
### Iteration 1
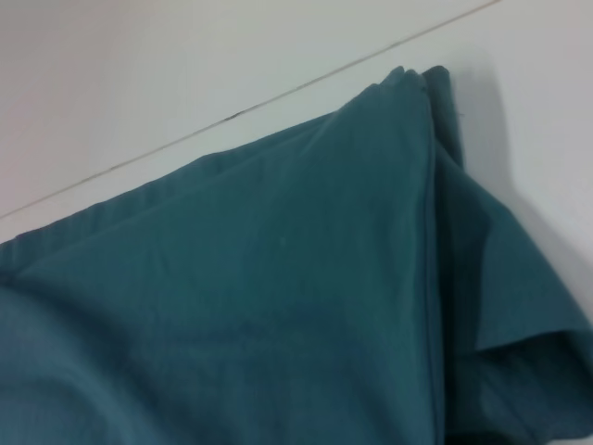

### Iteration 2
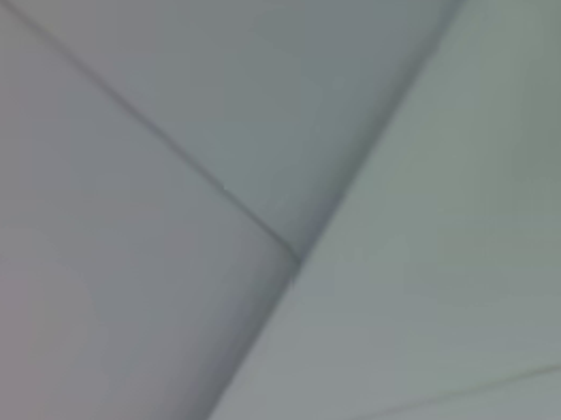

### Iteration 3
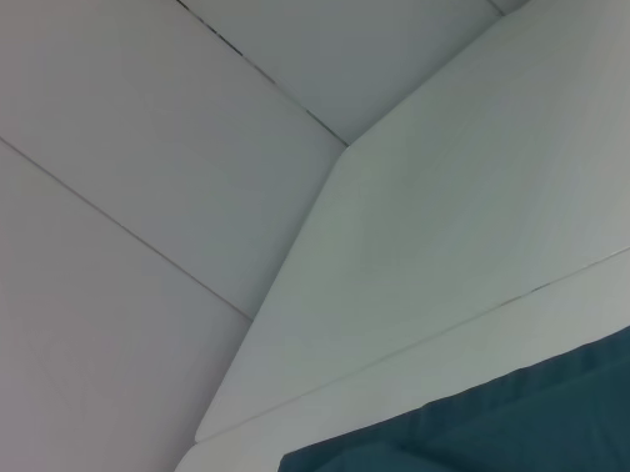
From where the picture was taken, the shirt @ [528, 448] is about 42.4 centimeters away.
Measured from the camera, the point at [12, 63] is 106.6 centimeters away.
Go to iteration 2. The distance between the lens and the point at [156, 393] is 104.3 centimeters.
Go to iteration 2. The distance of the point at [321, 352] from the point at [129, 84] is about 30.8 centimeters.
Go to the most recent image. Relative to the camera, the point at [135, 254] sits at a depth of 107.2 centimeters.
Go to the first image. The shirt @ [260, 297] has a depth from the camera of 28.6 centimeters.
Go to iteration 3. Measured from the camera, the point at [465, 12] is 106.6 centimeters away.
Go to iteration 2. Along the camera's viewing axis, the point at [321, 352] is 92.6 centimeters out.
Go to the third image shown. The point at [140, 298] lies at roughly 105.3 centimeters from the camera.
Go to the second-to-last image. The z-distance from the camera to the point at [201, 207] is 110.1 centimeters.
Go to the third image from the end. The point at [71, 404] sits 31.0 centimeters from the camera.
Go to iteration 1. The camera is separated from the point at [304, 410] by 24.5 centimeters.
